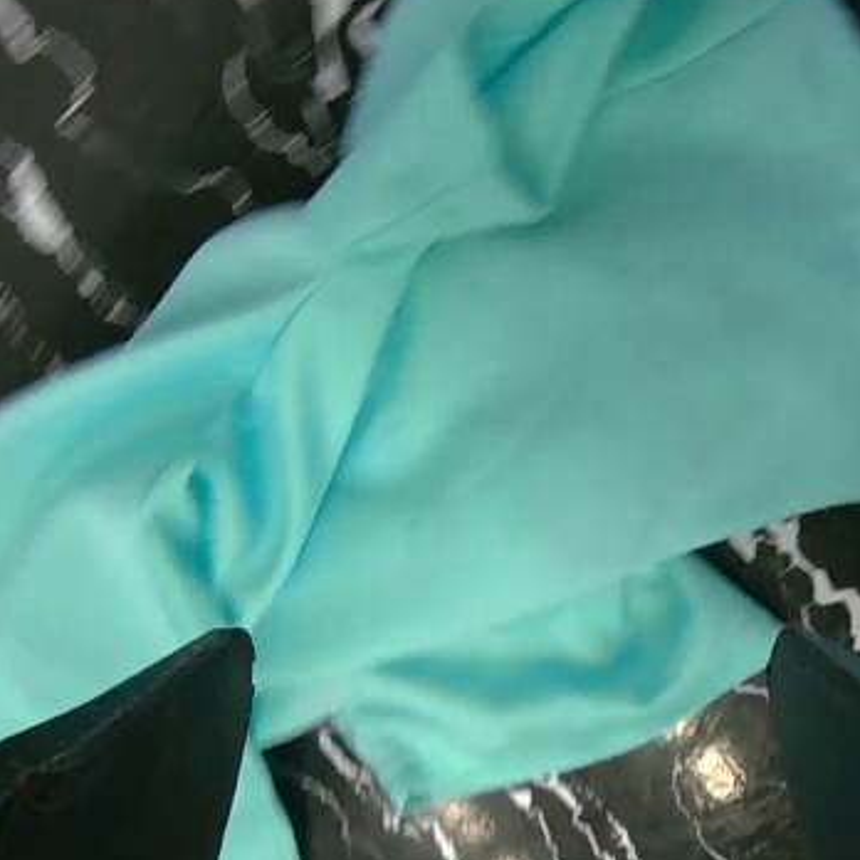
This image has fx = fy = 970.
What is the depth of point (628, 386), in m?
0.244
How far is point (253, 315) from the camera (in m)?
0.260
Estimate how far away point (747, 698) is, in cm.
30.8
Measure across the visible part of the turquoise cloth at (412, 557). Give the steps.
Real size ≈ 19.4 cm
Edge pixels: (195, 259), (565, 766)
Apparent size = √((565 − 195)² + (766 − 259)²) = 628 px
